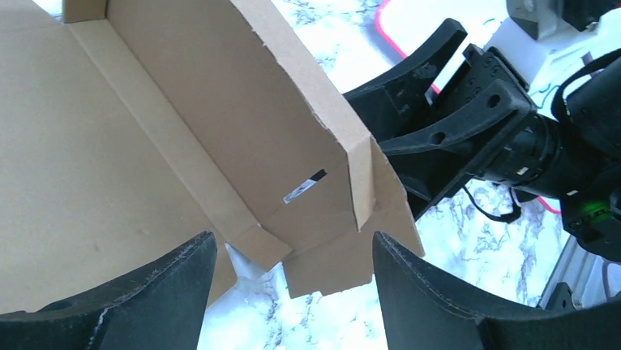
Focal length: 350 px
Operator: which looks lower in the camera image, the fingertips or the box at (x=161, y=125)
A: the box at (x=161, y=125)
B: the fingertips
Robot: B
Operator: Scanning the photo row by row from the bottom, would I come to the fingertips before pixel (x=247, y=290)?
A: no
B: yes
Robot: A
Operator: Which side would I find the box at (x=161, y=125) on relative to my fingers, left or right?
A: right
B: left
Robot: B
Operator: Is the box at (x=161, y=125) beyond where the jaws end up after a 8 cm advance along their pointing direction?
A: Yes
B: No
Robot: A
